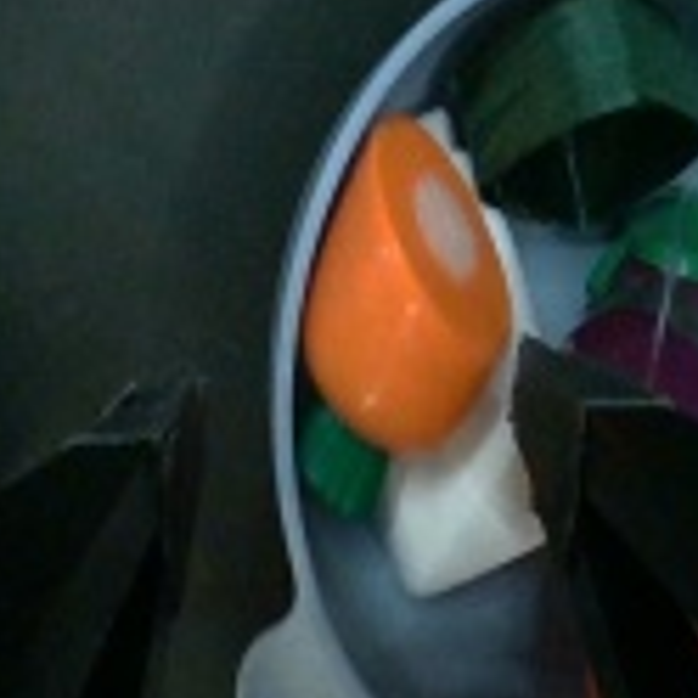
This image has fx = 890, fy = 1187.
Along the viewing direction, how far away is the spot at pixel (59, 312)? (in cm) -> 18.5 cm
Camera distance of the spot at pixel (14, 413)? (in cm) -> 18.5 cm
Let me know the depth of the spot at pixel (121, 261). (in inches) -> 7.3 in
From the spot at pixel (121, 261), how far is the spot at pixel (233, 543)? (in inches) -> 2.1 in
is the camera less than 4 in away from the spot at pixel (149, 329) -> No
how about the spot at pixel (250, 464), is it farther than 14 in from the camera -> No
